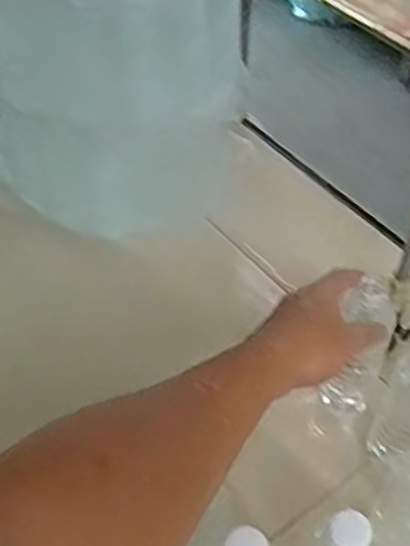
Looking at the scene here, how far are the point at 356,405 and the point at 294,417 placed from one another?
0.07 metres

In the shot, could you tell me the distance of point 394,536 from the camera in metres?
0.48

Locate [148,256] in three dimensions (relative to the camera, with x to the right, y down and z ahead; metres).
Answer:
(-0.071, -0.020, 0.930)

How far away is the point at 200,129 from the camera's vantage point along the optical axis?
31.40 inches

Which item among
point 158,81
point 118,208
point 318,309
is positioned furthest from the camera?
point 118,208

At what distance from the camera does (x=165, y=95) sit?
0.72m

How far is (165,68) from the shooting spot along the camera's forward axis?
69.8 centimetres

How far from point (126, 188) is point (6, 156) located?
0.511 feet

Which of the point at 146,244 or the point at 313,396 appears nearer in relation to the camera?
the point at 313,396

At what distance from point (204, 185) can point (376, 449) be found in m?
0.38

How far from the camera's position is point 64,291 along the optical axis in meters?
0.94

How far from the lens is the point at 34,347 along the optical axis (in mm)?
953

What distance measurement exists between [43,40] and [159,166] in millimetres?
187

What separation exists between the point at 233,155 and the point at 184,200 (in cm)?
15.7

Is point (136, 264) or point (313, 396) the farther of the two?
point (136, 264)

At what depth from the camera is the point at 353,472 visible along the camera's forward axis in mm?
681

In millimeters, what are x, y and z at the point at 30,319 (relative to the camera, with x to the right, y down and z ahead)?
(-221, 60, 943)

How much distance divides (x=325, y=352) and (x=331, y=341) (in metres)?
0.01

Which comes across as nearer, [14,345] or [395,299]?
[395,299]

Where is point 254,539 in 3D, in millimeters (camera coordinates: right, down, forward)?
(31, 167, 443)

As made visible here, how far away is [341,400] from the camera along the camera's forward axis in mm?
720

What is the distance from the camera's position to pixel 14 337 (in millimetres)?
947

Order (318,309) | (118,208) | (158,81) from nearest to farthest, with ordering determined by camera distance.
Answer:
(318,309), (158,81), (118,208)
